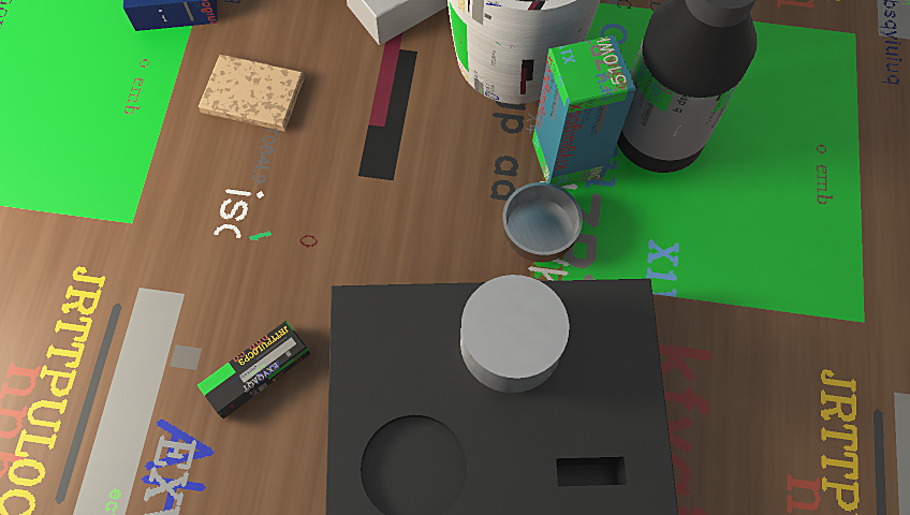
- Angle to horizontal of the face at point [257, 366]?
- about 0 deg
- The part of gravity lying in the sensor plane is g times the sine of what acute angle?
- about 22 deg
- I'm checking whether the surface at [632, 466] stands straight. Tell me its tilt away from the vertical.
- about 90 deg
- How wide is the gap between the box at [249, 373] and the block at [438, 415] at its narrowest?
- about 0.5 in
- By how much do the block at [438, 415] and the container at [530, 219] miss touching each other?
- about 0.7 in
